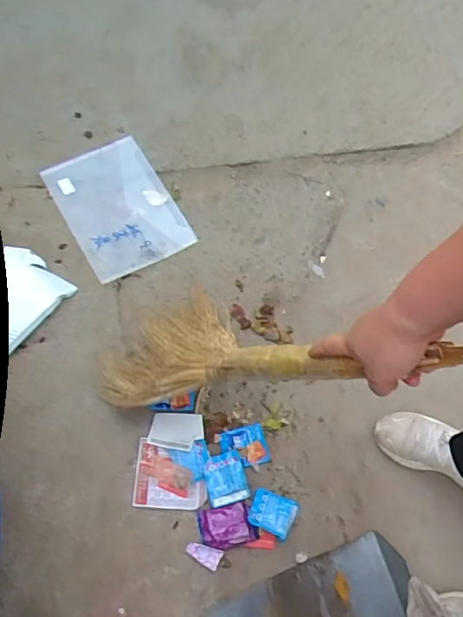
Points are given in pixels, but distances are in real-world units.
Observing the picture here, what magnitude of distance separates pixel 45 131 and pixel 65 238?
1.076 ft

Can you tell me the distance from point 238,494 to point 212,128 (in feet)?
2.842

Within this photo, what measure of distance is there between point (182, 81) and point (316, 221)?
0.537 meters

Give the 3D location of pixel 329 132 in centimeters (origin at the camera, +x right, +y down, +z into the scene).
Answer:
(25.0, -44.8, 124.8)

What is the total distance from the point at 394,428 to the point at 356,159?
0.681m

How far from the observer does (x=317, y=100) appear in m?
1.273

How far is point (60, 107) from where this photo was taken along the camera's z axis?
1247 millimetres

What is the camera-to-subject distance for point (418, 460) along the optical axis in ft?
2.925

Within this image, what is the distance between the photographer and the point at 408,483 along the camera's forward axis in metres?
0.910

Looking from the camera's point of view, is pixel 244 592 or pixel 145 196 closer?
pixel 244 592

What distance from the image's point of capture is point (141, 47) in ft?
4.346

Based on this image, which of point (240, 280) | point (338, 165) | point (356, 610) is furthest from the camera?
point (338, 165)

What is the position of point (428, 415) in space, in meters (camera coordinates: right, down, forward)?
(0.384, 0.208, 0.956)

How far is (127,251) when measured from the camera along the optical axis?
1098mm

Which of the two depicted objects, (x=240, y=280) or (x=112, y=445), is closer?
(x=112, y=445)

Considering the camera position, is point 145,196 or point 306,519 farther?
point 145,196

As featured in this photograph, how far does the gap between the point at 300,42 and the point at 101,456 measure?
117.0 centimetres

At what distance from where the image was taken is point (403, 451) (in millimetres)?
900

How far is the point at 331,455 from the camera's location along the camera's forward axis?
0.917 m

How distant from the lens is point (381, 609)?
0.822m

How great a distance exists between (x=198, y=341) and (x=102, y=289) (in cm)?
28.4

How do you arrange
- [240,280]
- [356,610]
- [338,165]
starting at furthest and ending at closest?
[338,165], [240,280], [356,610]

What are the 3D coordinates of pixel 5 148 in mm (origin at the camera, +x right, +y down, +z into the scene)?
(-548, -388, 1193)
